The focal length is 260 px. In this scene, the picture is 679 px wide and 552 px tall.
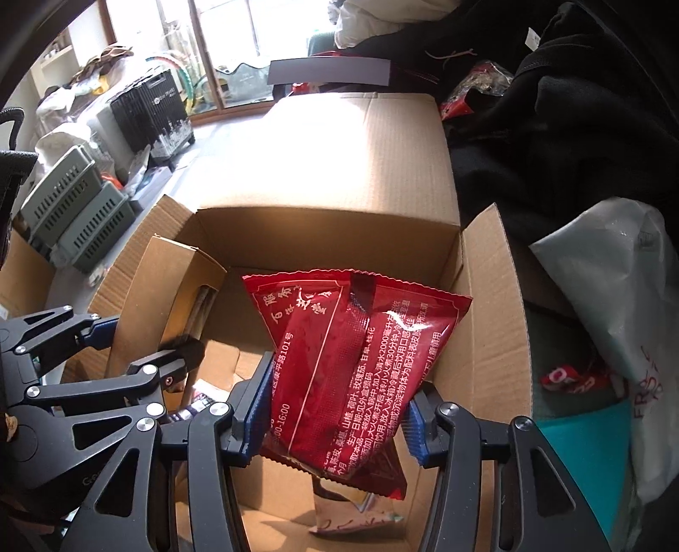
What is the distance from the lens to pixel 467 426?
0.215ft

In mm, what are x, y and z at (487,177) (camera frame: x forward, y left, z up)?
(185, -133, 98)

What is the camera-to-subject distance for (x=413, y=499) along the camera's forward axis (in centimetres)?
14.6

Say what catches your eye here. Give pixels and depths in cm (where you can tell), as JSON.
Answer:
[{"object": "brown box", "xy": [157, 288], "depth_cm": 11.9}, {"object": "white plastic bag", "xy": [606, 297]}, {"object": "black case", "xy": [152, 109], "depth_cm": 93.6}]

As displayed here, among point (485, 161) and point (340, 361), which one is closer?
point (340, 361)

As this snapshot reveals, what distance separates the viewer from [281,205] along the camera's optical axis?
0.200 m

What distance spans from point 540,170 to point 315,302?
0.701 feet

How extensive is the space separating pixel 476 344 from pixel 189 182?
1447 millimetres

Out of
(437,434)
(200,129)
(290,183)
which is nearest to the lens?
(437,434)

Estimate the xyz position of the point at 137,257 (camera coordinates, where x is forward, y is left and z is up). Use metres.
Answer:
(0.165, 0.159, 0.026)

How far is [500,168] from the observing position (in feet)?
0.593

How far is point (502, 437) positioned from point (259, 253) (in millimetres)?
242

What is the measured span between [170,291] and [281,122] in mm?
253

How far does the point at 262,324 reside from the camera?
0.780ft

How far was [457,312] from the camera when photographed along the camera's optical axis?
97 mm

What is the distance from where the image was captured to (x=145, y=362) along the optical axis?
9.8cm

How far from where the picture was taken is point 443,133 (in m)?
0.224

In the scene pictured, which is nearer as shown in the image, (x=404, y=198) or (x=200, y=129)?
(x=404, y=198)
